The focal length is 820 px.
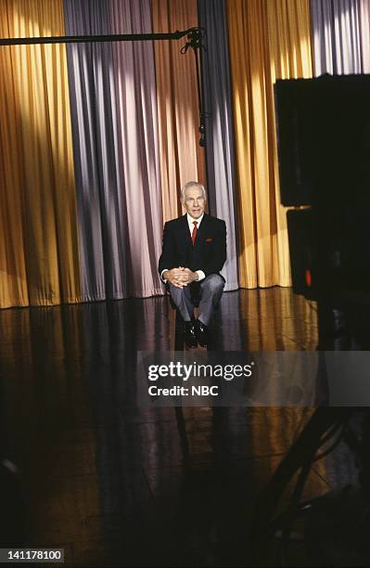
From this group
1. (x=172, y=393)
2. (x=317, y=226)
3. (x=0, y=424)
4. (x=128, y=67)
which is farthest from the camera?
(x=128, y=67)

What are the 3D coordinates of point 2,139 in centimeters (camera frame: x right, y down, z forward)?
(-198, -156, 884)

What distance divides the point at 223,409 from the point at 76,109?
18.1 ft

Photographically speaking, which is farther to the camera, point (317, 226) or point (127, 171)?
point (127, 171)

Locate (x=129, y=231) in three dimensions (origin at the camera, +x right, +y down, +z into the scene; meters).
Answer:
(-0.63, -0.59, 9.19)

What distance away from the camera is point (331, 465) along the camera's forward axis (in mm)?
3201

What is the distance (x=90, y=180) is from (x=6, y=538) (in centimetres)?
667

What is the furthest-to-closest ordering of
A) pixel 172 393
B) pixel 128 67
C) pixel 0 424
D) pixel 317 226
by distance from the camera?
pixel 128 67, pixel 172 393, pixel 0 424, pixel 317 226

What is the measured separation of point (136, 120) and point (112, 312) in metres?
2.28

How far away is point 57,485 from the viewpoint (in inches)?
125

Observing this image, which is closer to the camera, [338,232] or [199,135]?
[338,232]

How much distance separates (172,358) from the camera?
18.1 ft

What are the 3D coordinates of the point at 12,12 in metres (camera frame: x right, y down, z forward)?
(-1.85, -2.91, 8.76)

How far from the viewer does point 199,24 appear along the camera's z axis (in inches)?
351

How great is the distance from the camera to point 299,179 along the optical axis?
2512mm

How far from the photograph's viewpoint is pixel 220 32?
29.9 feet

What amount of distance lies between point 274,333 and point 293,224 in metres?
3.69

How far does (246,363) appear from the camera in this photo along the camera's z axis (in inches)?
209

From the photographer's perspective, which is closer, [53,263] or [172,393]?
[172,393]

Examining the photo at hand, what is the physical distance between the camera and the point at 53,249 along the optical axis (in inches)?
357

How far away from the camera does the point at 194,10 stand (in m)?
9.06

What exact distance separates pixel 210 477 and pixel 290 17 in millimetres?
7018

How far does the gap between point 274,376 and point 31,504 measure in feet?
7.29
